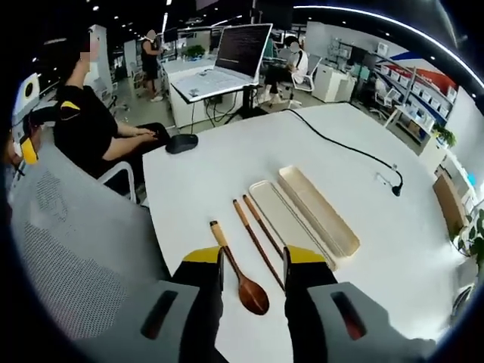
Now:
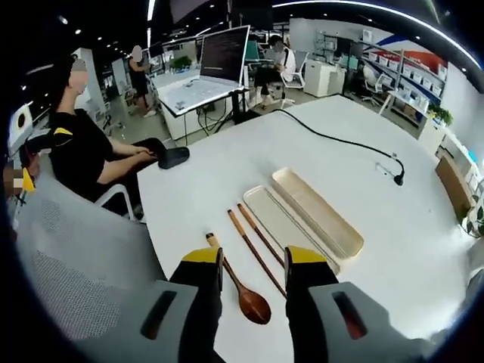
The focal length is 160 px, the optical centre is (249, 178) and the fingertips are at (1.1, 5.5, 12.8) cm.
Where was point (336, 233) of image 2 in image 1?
[335, 233]
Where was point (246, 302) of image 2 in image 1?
[245, 291]
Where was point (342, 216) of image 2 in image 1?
[342, 218]
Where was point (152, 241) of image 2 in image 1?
[154, 228]
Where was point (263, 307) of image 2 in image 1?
[262, 297]
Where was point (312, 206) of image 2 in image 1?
[314, 204]
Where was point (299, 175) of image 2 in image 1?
[304, 174]
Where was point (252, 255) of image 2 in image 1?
[254, 245]
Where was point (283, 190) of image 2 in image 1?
[289, 187]
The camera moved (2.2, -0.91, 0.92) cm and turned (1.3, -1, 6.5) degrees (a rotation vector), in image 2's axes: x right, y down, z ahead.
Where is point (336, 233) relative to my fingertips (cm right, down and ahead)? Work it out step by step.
Match in image 1: (335, 233)
Lens distortion: too large to triangulate
Depth ~ 25.7 cm
Right of the camera ~ 16.3 cm
Down from the camera ~ 10.3 cm
From the fingertips = (right, down, depth) - fingertips = (16.3, 10.3, 25.7) - (1.1, 5.5, 12.8) = (15.2, 4.8, 12.9) cm
Between the fingers? no
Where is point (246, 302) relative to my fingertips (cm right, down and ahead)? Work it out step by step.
Match in image 1: (245, 291)
Lens distortion: too large to triangulate
Depth ~ 18.5 cm
Right of the camera ~ -0.5 cm
Down from the camera ~ 18.5 cm
From the fingertips = (right, down, depth) - fingertips = (-0.5, 18.5, 18.5) - (1.1, 5.5, 12.8) = (-1.6, 13.0, 5.7) cm
Between the fingers? no
